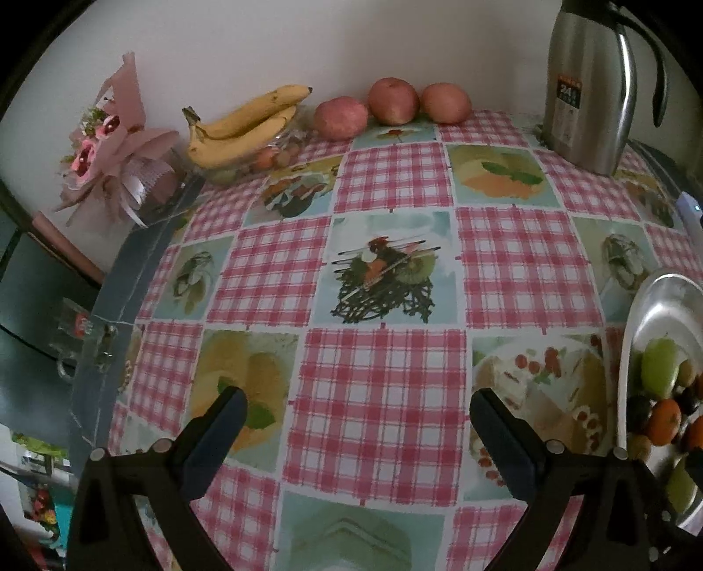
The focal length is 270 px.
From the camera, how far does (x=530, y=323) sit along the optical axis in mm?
170

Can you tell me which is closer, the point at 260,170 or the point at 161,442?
the point at 161,442

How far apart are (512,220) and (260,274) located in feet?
0.829

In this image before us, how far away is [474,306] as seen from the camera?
0.189 metres

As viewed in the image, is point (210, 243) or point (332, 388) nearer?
point (332, 388)

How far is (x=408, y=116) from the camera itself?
0.315 meters

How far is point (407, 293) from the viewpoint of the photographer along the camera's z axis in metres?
0.209

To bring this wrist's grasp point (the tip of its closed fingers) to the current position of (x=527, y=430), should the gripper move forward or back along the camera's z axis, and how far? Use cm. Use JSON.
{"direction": "back", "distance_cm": 6.1}

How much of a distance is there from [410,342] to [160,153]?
1.455 feet

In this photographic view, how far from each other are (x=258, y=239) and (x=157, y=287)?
0.186 metres

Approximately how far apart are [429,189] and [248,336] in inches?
8.98

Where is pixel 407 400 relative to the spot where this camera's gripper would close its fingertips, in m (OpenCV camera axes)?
(0.035, 0.027, 0.042)

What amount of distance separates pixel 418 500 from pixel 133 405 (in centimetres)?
33.0

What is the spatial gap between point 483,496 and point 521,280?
0.163 metres

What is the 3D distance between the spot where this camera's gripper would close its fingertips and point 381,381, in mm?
59

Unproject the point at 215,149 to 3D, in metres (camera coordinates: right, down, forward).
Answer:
(-0.215, -0.244, 0.317)

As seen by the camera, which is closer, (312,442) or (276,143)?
(312,442)

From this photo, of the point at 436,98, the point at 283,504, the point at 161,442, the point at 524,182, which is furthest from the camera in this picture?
the point at 436,98

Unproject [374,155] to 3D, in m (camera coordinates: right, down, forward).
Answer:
(0.023, -0.194, 0.301)

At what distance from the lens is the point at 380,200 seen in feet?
0.856

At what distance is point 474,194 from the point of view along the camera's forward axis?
0.235 meters

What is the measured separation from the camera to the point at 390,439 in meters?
0.164

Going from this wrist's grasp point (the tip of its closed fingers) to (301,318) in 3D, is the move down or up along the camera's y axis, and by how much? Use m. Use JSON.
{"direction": "up", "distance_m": 0.027}

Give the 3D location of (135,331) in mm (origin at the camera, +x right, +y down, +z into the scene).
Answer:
(-315, 32, 289)

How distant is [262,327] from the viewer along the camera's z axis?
231 millimetres

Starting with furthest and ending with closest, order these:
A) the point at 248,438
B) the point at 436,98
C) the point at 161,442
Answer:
1. the point at 436,98
2. the point at 248,438
3. the point at 161,442

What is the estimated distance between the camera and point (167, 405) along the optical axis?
0.221 meters
